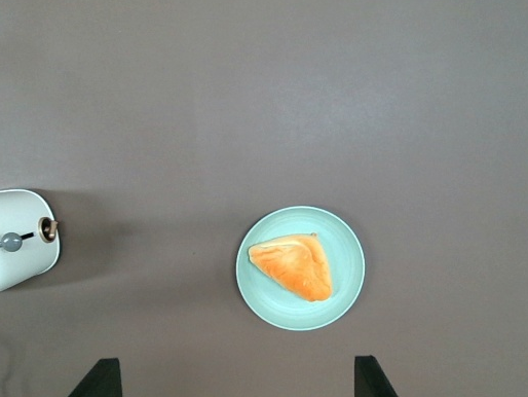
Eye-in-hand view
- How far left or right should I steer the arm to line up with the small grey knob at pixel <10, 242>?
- Left: 12.1 inches
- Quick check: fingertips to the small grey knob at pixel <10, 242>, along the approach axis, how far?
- 12.8 inches
